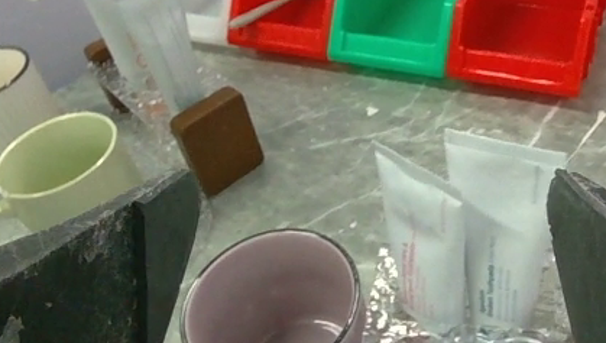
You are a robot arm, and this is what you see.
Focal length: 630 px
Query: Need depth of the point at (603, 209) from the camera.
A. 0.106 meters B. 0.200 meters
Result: A. 0.106 meters
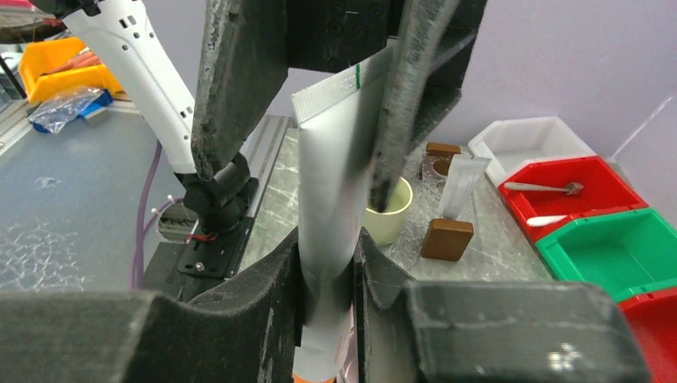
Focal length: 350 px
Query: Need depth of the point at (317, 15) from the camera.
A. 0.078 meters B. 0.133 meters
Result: B. 0.133 meters
